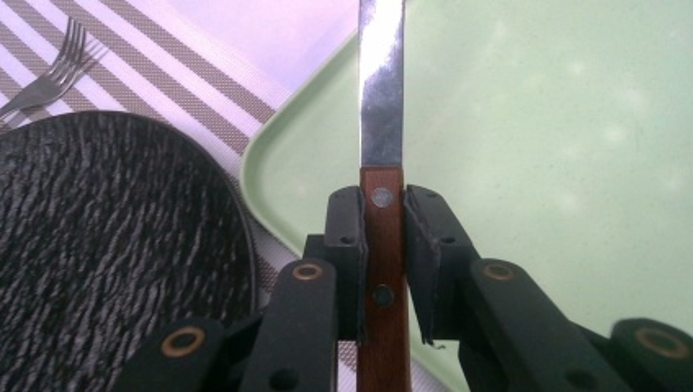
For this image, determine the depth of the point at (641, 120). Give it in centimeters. about 18.2 cm
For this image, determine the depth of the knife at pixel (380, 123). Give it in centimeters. about 9.8 cm
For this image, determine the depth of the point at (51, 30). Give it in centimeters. about 24.7 cm
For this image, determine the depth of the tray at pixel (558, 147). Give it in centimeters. about 18.2 cm
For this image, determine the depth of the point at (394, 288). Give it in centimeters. about 8.9 cm
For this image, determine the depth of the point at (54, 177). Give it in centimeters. about 19.3 cm
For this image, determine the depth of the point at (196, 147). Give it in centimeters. about 18.0 cm
